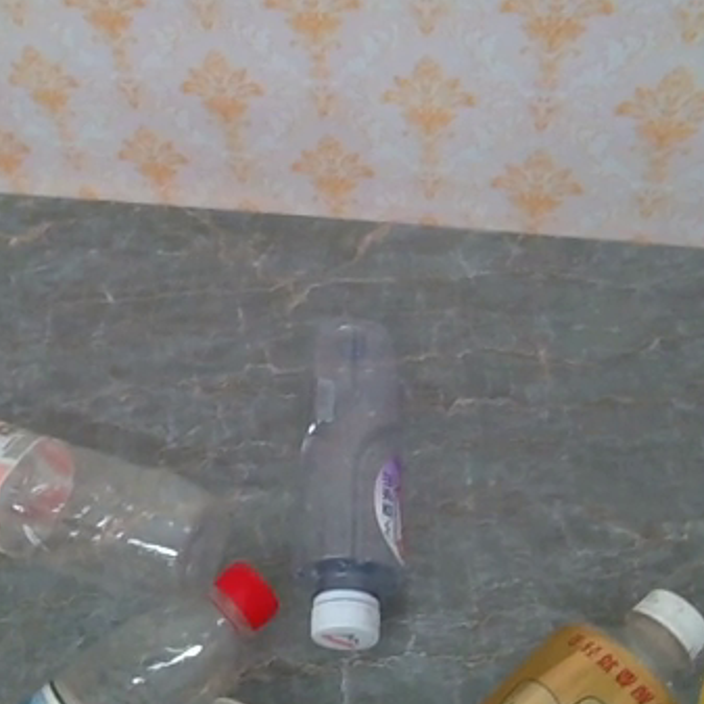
Prompt: From which side of the photo should a sideways-moving cover start so that the white-capped bottle located at <21, 494> stays visible longer than the red cap located at <239, 583>, left or right?
Response: right

Prompt: To keep the red cap located at <239, 583> from colliding with the white-capped bottle located at <21, 494>, which sideways direction in the image should it not be moved, right or left?
Response: left

